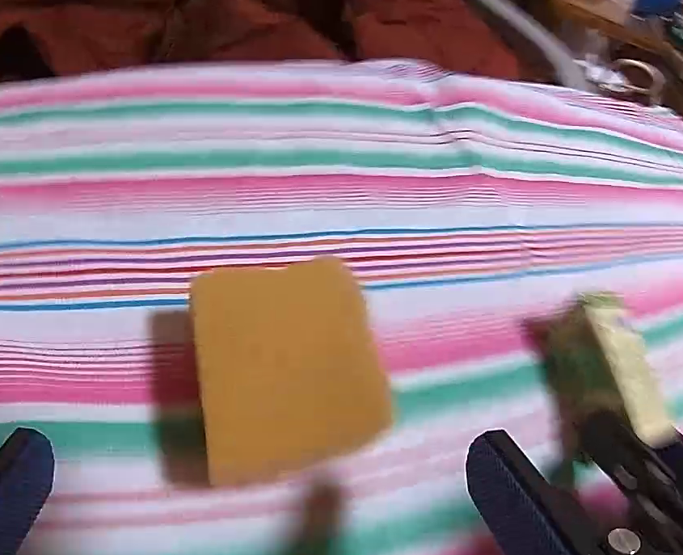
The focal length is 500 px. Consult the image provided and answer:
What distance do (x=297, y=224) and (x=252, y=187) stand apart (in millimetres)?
29

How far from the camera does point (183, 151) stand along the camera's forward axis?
22.6cm

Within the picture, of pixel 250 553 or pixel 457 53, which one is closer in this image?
pixel 250 553

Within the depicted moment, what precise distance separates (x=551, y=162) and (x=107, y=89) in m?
0.290

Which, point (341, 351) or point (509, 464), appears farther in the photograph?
point (341, 351)

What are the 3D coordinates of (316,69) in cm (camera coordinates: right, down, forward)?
(-1.3, -14.1, 31.5)

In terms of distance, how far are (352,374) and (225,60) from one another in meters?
0.360

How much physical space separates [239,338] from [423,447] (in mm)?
78

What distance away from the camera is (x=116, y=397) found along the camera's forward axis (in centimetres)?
14.3

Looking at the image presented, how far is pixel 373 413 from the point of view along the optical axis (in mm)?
132

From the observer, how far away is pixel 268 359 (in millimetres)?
132

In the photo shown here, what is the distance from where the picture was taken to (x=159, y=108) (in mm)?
243

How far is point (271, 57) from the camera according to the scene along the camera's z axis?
0.396 meters

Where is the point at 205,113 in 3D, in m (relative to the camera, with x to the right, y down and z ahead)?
(-0.070, -0.089, 0.248)

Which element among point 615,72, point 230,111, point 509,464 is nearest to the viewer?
point 509,464

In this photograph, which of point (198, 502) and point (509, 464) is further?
point (198, 502)

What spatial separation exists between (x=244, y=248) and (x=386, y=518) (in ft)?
0.383

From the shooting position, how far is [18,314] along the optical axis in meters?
0.148

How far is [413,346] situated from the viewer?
0.192 meters

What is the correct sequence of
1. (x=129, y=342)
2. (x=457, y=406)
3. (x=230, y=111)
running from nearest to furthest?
1. (x=129, y=342)
2. (x=457, y=406)
3. (x=230, y=111)

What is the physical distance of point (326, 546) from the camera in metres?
0.134

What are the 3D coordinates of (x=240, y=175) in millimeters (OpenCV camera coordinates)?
(-46, -48, 225)

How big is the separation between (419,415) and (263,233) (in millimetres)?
97
